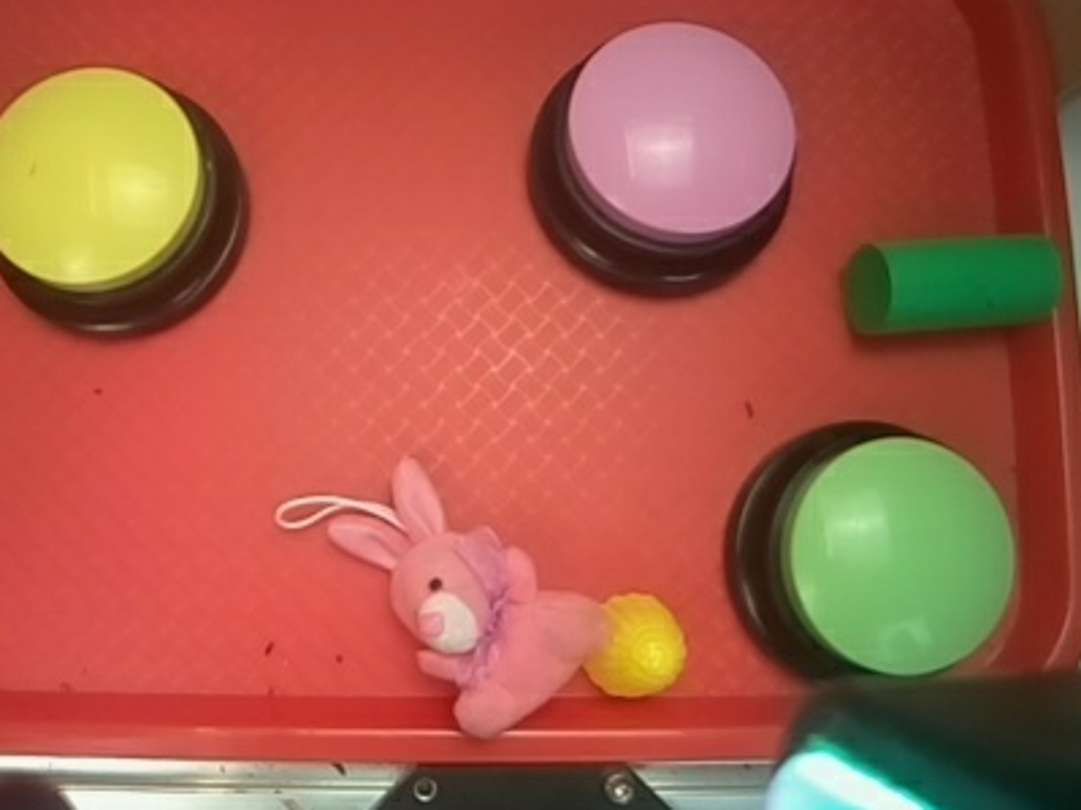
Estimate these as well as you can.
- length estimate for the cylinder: 7.0 cm.
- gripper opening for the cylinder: 2.9 cm.
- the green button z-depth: 26.1 cm.
